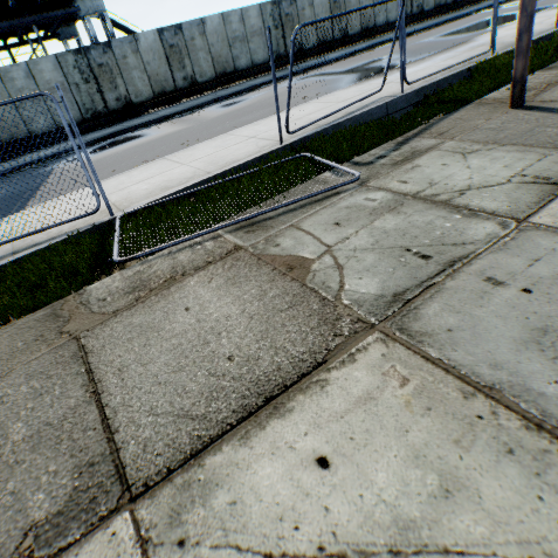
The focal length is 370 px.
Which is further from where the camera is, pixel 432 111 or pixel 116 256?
pixel 432 111

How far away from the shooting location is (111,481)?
90.5 inches

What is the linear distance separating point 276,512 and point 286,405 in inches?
25.2

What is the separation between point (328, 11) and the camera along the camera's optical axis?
2188 cm

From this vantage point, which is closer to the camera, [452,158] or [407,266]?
[407,266]

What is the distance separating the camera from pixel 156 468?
2.32 m

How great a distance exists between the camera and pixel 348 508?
1988mm

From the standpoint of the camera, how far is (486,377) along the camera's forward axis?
97.0 inches

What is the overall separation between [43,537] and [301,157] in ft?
19.7

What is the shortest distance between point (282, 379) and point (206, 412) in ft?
1.87

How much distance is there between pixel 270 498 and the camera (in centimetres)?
208

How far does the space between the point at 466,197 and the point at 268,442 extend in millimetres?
3526

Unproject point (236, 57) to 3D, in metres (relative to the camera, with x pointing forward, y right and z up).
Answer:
(19.68, -2.35, 12.18)

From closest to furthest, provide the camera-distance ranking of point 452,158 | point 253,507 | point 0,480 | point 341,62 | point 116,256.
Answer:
point 253,507
point 0,480
point 116,256
point 452,158
point 341,62

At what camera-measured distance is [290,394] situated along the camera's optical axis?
2596mm

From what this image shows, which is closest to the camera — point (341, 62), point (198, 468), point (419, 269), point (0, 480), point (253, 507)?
point (253, 507)

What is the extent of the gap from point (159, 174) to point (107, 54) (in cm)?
1273

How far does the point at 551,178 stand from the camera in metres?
4.34

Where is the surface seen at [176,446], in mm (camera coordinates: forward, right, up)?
(2421, -669, -1064)

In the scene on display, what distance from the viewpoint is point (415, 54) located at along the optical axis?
15.6m

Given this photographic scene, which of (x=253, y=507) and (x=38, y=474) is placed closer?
(x=253, y=507)

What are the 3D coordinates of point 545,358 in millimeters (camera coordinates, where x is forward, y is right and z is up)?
(2501, 1623, -477)

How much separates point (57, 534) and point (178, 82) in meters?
20.4
